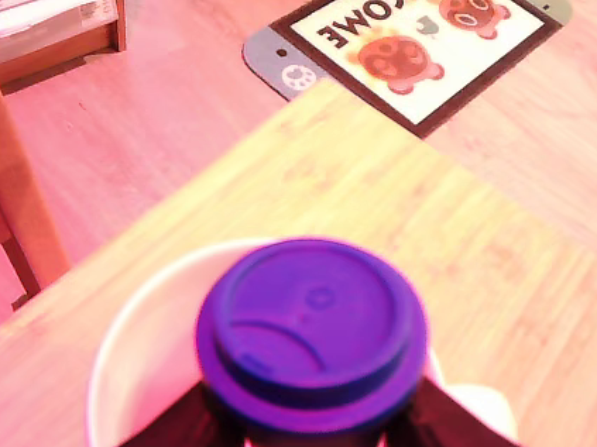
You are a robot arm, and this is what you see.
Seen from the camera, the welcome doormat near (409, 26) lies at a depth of 152.3 cm.
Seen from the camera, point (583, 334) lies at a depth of 26.0 cm.
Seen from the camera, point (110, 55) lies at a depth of 128.8 cm.
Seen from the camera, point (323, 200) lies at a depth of 27.6 cm.
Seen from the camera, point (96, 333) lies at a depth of 22.5 cm.
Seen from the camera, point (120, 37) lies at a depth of 127.3 cm.
